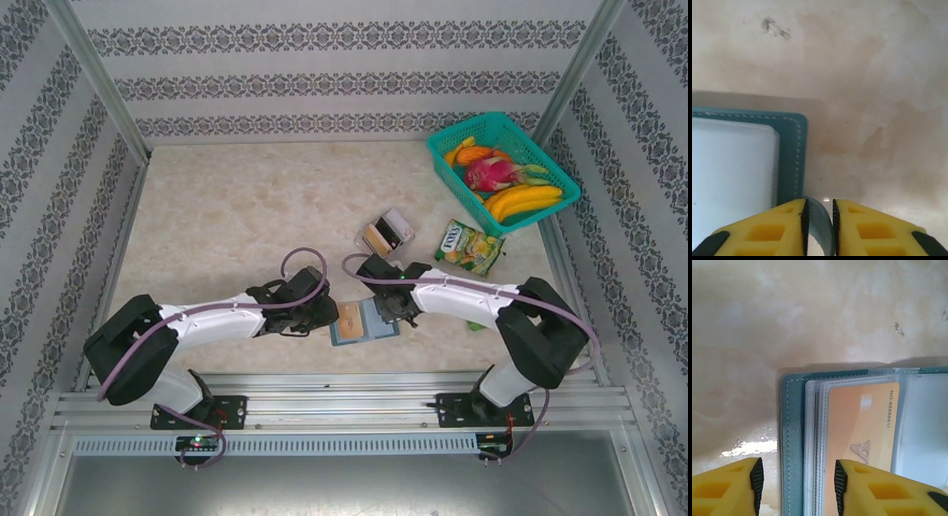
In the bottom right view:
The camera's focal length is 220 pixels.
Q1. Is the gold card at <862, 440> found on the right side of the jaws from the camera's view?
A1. Yep

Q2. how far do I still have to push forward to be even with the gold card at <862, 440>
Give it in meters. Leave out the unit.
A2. 0.034

